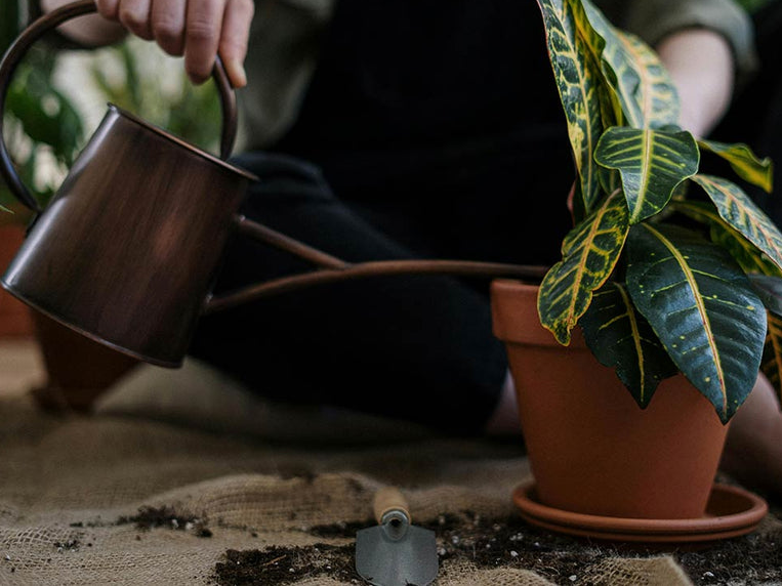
(1) How far is it from the green leaf at x=698, y=311 over to the watering can handle at x=11, y=67?
Solution: 0.441 m.
(2) What's the z-distance of the surface at x=141, y=341 from the camera?
Solution: 0.767 m.
(3) How far is the copper watering can from me, looking through this camera?
Solution: 0.765 m.
(4) Can you estimate how far the terracotta saucer at x=704, y=529 is from the terracotta pot at x=603, y=425?
Solution: 0.085 m.
